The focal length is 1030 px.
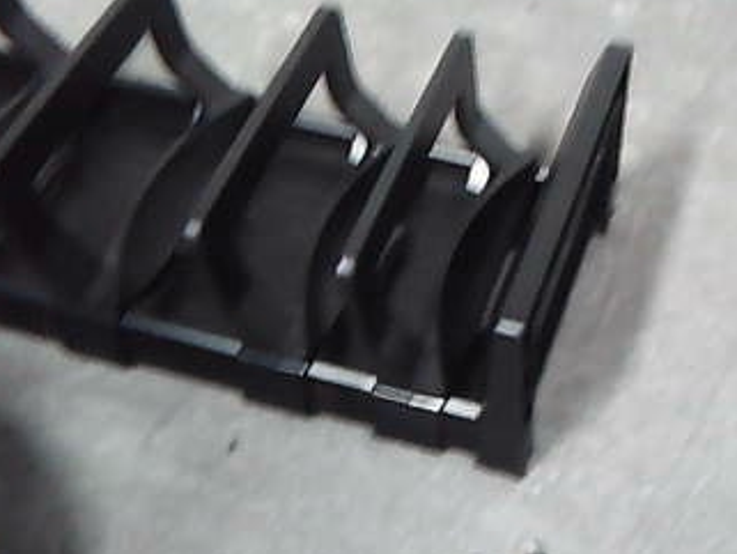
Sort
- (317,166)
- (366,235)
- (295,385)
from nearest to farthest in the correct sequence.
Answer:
1. (366,235)
2. (295,385)
3. (317,166)

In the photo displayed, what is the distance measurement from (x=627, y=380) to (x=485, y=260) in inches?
2.54

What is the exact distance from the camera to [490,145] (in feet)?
1.203

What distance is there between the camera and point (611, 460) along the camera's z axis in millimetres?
325

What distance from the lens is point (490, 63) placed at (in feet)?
1.470

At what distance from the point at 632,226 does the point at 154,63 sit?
21.2 cm

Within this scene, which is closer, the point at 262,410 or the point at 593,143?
the point at 593,143

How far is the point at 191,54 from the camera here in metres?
0.398

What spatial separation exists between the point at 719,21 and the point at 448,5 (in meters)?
0.121

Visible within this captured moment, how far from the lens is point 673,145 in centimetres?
40.7

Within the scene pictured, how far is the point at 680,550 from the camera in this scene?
30.3 cm

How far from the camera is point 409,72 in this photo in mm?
450

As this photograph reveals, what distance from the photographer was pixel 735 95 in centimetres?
42.1

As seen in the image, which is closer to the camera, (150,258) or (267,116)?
(267,116)

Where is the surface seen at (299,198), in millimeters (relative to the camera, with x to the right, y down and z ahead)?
(-25, -29, 395)

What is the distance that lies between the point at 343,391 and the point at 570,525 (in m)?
0.084

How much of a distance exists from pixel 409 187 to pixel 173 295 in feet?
0.325

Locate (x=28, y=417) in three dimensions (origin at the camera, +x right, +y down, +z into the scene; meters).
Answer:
(-0.112, 0.047, 0.361)

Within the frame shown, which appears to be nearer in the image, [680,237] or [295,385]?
[295,385]

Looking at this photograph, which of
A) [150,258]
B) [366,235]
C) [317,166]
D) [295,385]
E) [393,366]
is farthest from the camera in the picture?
[317,166]

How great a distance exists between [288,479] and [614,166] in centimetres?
15.7

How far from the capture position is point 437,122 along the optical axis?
331mm

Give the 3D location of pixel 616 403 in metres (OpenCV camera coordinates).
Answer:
(0.083, 0.042, 0.338)
